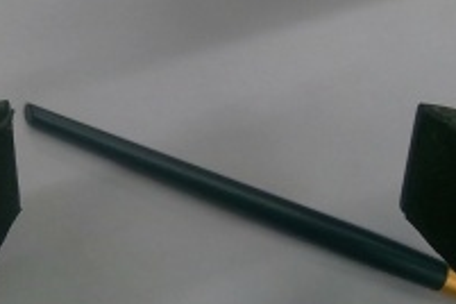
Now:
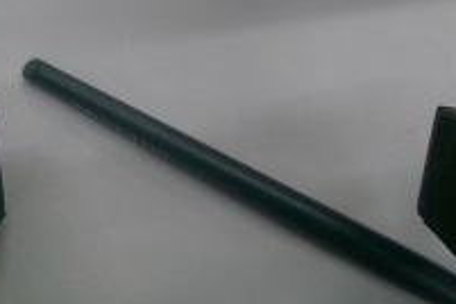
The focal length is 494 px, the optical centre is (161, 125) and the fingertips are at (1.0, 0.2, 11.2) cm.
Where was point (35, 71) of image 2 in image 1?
[31, 115]
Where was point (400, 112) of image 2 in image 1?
[345, 108]
